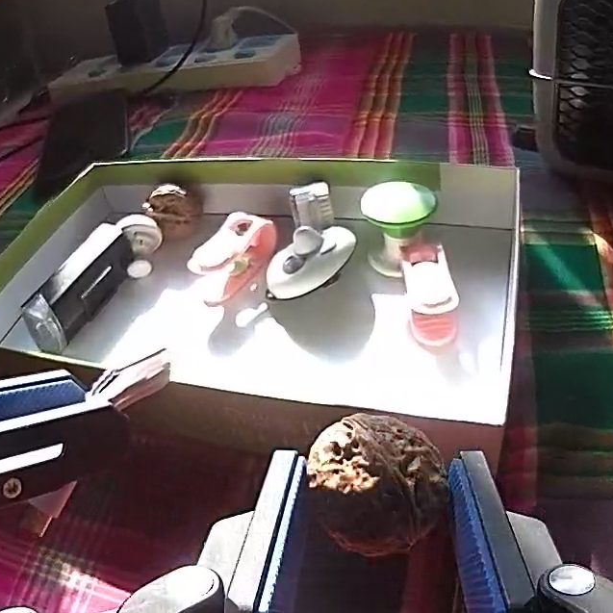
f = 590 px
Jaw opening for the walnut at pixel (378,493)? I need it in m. 0.028 m
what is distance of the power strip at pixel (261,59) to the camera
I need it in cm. 45.5 cm
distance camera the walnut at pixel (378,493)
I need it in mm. 109 mm
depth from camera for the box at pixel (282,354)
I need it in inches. 9.4 in
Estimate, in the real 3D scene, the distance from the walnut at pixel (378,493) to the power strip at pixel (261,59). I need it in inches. 17.2 in
